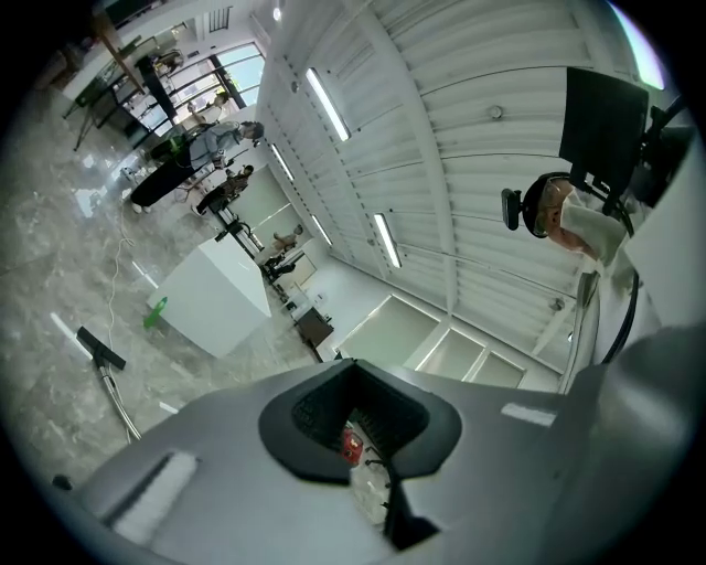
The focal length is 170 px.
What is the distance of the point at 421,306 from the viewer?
3467 mm

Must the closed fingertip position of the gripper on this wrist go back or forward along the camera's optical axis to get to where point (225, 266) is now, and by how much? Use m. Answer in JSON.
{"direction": "forward", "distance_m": 0.901}

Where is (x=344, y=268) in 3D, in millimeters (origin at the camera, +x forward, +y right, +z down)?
(4832, -207, -331)

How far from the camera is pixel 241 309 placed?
3.326 feet

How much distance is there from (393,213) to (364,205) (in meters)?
0.78

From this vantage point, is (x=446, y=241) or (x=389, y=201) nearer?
(x=446, y=241)

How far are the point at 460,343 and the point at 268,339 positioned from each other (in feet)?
10.54

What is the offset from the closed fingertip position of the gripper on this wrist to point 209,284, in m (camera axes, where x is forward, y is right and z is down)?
(0.736, -0.895, -0.027)

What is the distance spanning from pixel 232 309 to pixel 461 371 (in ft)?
10.62

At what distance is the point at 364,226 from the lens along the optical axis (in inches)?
138.03

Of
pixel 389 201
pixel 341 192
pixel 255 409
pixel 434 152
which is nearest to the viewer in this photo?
pixel 255 409

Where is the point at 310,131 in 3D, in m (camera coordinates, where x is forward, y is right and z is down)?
(2.622, -0.825, -2.974)

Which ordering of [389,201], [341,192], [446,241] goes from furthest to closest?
[341,192] → [389,201] → [446,241]

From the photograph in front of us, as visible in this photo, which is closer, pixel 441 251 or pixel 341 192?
pixel 441 251

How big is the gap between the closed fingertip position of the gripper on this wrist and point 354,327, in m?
3.82

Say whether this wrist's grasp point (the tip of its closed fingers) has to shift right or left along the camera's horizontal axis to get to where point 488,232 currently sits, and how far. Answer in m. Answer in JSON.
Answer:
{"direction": "right", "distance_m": 1.591}

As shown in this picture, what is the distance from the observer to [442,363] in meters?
2.50

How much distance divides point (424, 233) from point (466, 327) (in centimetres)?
191.0

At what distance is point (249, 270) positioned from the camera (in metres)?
1.63

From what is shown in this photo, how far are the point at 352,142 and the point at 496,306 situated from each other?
342.5 cm

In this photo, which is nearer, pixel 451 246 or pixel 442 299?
pixel 451 246

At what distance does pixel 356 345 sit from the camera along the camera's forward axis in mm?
3522

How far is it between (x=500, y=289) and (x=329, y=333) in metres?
3.51

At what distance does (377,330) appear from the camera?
11.736 feet

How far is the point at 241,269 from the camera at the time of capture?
4.384 feet

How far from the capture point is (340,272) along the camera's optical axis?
482.1 cm

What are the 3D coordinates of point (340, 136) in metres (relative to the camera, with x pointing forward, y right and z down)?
(1.852, -0.156, -1.971)
